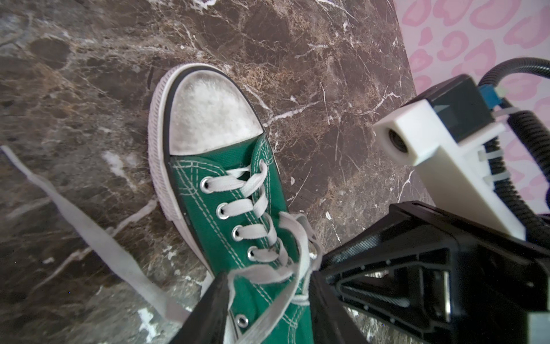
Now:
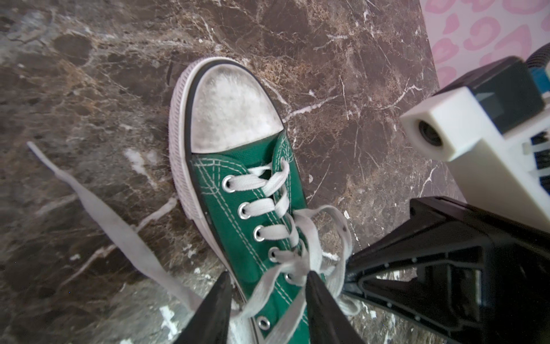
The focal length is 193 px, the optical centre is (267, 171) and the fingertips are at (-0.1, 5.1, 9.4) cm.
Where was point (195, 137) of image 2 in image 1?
[173, 140]
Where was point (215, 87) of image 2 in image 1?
[193, 92]
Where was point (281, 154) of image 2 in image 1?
[260, 157]
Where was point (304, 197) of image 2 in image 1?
[285, 199]
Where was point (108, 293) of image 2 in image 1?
[84, 296]
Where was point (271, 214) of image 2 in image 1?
[249, 214]
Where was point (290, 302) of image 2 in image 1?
[269, 301]
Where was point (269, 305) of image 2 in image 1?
[248, 303]
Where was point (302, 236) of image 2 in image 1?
[281, 235]
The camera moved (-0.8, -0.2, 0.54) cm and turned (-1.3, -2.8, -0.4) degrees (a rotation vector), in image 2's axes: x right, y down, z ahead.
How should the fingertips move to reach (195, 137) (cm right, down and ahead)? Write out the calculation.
In image 1: (173, 140)
Lens distortion: small
With the camera's turn undone = (173, 140) rotated by (1.3, 2.8, 0.4) degrees = (184, 136)
Disparity in x = 184 − 195 = -11 px
Pixels from centre = 184 − 267 = -83 px
Depth = (focal length × move right − pixels from centre × move ahead) ÷ disparity = (193 × (-0.8) − (-83) × 0.54) ÷ (-11) = (-154.4 − (-44.82)) ÷ (-11) = -109.58 ÷ (-11) = 10.0 cm
Right of the camera = (x − centre x) × depth ÷ focal length = (195 − 267) × 10.0 ÷ 193 = -3.7 cm
Down from the camera = (y − centre y) × depth ÷ focal length = (137 − 171) × 10.0 ÷ 193 = -1.8 cm
Offset = (right, down, depth) − fingertips = (-3.7, -1.8, 10.0) − (-0.1, 5.1, 9.4) = (-3.6, -6.9, 0.6) cm
Between the fingers? no
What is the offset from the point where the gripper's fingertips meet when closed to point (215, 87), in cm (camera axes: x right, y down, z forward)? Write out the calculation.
In image 1: (193, 92)
Lens distortion: small
With the camera's turn undone = (193, 92) rotated by (1.3, 2.8, 0.4) degrees = (204, 88)
Disparity in x = 204 − 215 = -11 px
Pixels from centre = 204 − 267 = -63 px
Depth = (focal length × move right − pixels from centre × move ahead) ÷ disparity = (193 × (-0.8) − (-63) × 0.54) ÷ (-11) = (-154.4 − (-34.02)) ÷ (-11) = -120.38 ÷ (-11) = 10.9 cm
Right of the camera ≈ -2.9 cm
Down from the camera ≈ -4.4 cm
Offset = (right, down, depth) − fingertips = (-2.9, -4.4, 10.9) − (-0.1, 5.1, 9.4) = (-2.8, -9.5, 1.5) cm
Between the fingers? no
